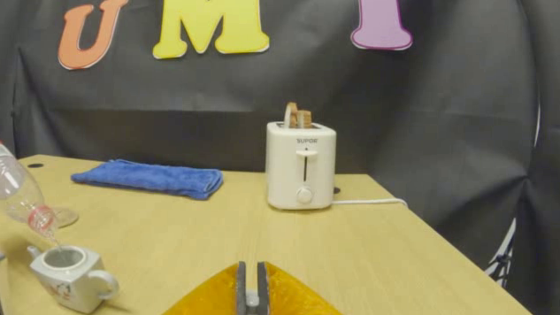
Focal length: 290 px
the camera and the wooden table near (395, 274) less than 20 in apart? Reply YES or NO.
YES
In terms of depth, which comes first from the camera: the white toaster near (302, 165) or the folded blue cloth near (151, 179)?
the white toaster
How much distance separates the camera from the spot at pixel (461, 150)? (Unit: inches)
about 25.0 in
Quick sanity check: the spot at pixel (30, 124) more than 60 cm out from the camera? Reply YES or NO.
YES
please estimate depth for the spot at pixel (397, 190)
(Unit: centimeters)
about 73.0 cm
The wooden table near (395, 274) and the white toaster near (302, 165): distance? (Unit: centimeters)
about 27.2 cm
